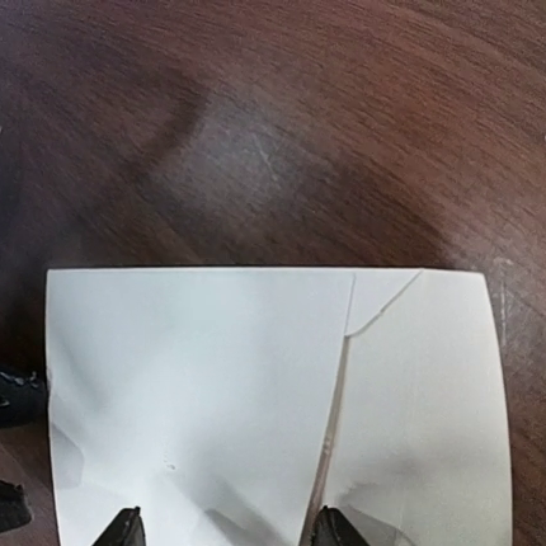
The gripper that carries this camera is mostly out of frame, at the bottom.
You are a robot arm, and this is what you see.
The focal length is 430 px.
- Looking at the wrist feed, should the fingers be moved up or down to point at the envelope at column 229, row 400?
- Up
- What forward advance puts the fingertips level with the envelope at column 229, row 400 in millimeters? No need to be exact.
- 23mm
